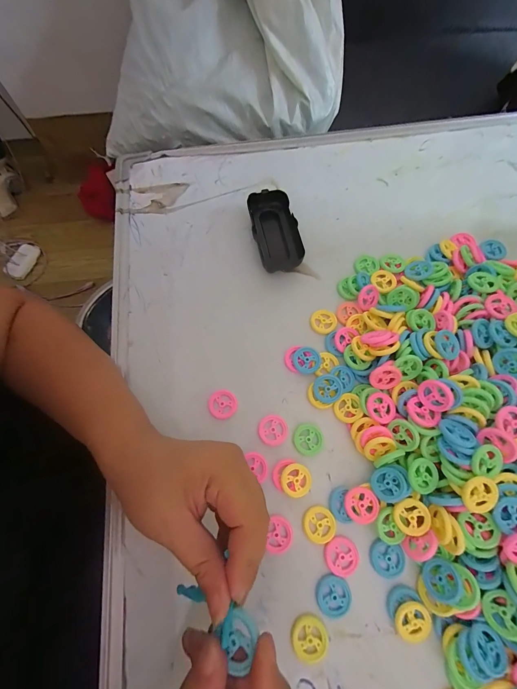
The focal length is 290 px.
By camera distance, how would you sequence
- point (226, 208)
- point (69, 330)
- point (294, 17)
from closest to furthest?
point (69, 330) → point (226, 208) → point (294, 17)

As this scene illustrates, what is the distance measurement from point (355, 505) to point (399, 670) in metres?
0.12

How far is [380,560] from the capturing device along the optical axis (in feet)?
0.85

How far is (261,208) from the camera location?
1.256ft

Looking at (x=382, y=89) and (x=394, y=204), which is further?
(x=382, y=89)

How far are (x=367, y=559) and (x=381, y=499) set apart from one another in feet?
0.18

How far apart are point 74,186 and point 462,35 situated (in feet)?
4.95

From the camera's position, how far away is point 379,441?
10.98 inches

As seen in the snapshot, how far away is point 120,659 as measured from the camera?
0.24 metres

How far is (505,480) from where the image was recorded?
24.3cm

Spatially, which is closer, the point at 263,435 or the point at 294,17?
the point at 263,435

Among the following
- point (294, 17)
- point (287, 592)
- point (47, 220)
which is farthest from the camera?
point (47, 220)

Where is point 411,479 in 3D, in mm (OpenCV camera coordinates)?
(136, 120, 259)

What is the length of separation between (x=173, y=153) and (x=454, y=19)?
4.380ft

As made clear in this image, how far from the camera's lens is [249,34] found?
0.57m

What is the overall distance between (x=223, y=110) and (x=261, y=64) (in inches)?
4.19

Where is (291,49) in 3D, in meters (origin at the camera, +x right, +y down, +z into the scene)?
(0.065, -0.573, 0.568)

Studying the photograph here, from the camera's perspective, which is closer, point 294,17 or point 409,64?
point 294,17

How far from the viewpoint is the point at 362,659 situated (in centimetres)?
24.0

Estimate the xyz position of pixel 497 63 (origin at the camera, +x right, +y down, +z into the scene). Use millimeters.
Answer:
(918, -1081, 1123)

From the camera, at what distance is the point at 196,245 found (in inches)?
14.84

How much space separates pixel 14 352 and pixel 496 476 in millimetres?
431

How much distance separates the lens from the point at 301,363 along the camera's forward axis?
31.6 cm
